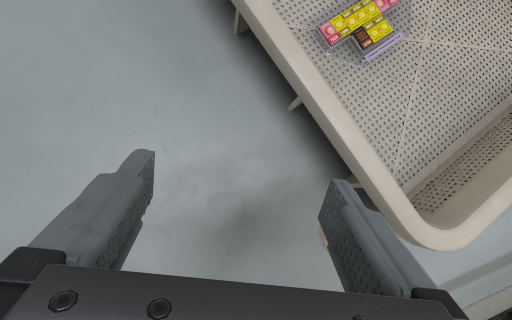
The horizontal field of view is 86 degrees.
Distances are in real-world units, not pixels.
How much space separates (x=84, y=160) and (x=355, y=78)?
0.318m

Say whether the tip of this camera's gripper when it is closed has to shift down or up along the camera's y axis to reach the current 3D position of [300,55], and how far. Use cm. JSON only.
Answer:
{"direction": "up", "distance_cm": 10.5}

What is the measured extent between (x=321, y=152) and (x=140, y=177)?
0.241 meters

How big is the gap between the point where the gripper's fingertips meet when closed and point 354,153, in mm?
127

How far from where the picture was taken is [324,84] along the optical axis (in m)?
0.239

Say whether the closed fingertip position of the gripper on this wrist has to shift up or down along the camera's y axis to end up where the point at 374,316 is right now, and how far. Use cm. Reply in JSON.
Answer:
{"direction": "down", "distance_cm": 2.1}

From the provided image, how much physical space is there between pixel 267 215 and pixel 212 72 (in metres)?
0.172

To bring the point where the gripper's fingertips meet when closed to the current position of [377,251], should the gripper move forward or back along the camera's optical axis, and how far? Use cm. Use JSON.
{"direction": "back", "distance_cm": 5.1}

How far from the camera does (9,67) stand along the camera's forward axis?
0.907ft

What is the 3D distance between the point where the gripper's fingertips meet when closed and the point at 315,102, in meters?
0.122

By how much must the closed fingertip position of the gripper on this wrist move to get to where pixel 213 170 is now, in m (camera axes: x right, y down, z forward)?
(-0.039, -0.003, 0.146)

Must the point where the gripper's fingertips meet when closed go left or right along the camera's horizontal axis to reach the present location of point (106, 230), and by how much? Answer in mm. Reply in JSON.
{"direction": "left", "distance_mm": 39}

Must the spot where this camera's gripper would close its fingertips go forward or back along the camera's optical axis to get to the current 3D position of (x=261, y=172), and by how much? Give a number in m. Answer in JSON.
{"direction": "forward", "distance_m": 0.155}

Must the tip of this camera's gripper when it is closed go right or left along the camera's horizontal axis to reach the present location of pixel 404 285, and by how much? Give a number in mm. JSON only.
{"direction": "right", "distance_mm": 55}

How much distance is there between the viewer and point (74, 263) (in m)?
0.073

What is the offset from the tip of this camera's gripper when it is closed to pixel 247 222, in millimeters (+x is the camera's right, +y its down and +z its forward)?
(-2, 53, 146)

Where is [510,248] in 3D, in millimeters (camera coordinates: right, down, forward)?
(324, 113, 351)

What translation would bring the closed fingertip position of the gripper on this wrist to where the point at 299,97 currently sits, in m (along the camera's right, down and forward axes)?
(0.049, -0.075, 0.110)

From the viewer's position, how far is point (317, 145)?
0.322 m

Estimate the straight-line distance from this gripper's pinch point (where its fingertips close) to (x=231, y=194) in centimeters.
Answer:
15.0
